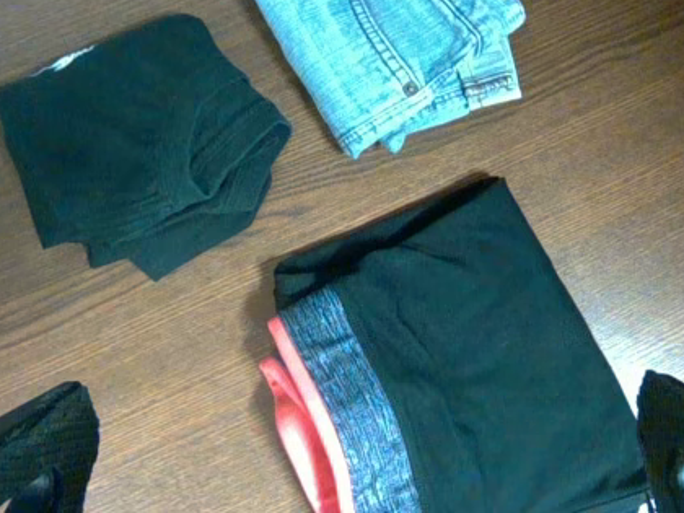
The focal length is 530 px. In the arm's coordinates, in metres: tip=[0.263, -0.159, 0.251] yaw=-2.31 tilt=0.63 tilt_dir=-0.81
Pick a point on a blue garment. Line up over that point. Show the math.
Blue garment: at (391, 7)
Spot straight below the gripper: (327, 350)
Gap right in the picture ~ 0.040 m
Gap up in the picture ~ 0.222 m
Picture right, in the arm's axes = (cos(yaw), sin(yaw)) = (cos(-2.31), sin(-2.31)) = (-0.674, -0.739)
Picture up, in the arm's axes = (-sin(yaw), cos(yaw)) = (0.739, -0.674)
Move = gap right * picture right + gap up * picture up = 0.040 * (-0.674, -0.739) + 0.222 * (0.739, -0.674) = (0.137, -0.179) m
New position = tip + move = (0.263, -0.159) + (0.137, -0.179) = (0.400, -0.338) m
Distance to move = sqrt(0.137**2 + (-0.179)**2) = 0.225 m
Lined up before the move (within 0.02 m)? 0.225 >= 0.02, so no
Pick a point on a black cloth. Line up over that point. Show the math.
Black cloth: at (468, 324)
Spot straight below the gripper: (327, 350)
Gap right in the picture ~ 0.090 m
Gap up in the picture ~ 0.016 m
Picture right, in the arm's axes = (cos(yaw), sin(yaw)) = (cos(-2.31), sin(-2.31)) = (-0.674, -0.739)
Picture up, in the arm's axes = (-sin(yaw), cos(yaw)) = (0.739, -0.674)
Move = gap right * picture right + gap up * picture up = 0.090 * (-0.674, -0.739) + 0.016 * (0.739, -0.674) = (-0.049, -0.077) m
New position = tip + move = (0.263, -0.159) + (-0.049, -0.077) = (0.214, -0.236) m
Distance to move = sqrt((-0.049)**2 + (-0.077)**2) = 0.091 m
Lined up before the move (within 0.02 m)? 0.091 >= 0.02, so no
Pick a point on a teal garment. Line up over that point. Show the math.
Teal garment: at (145, 132)
Spot straight below the gripper: (327, 350)
Gap right in the picture ~ -0.117 m
Gap up in the picture ~ 0.134 m
Picture right, in the arm's axes = (cos(yaw), sin(yaw)) = (cos(-2.31), sin(-2.31)) = (-0.674, -0.739)
Picture up, in the arm's axes = (-sin(yaw), cos(yaw)) = (0.739, -0.674)
Move = gap right * picture right + gap up * picture up = -0.117 * (-0.674, -0.739) + 0.134 * (0.739, -0.674) = (0.178, -0.004) m
New position = tip + move = (0.263, -0.159) + (0.178, -0.004) = (0.441, -0.163) m
Distance to move = sqrt(0.178**2 + (-0.004)**2) = 0.178 m
Lined up before the move (within 0.02 m)? 0.178 >= 0.02, so no
